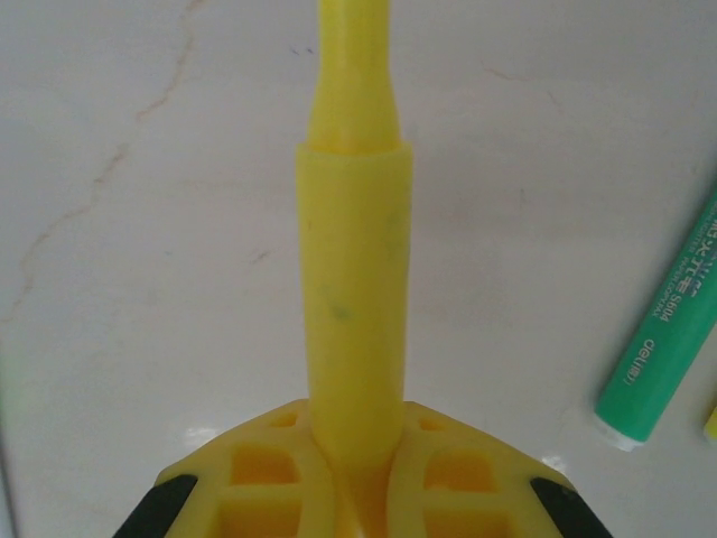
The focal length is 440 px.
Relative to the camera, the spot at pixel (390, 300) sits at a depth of 6 centimetres.
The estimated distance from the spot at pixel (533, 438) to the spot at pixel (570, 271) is 6 centimetres.
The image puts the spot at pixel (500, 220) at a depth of 13 centimetres.
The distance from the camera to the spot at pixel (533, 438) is 15 centimetres.
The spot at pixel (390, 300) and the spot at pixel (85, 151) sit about 14 centimetres from each other.
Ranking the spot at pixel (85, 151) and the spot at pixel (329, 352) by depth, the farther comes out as the spot at pixel (85, 151).
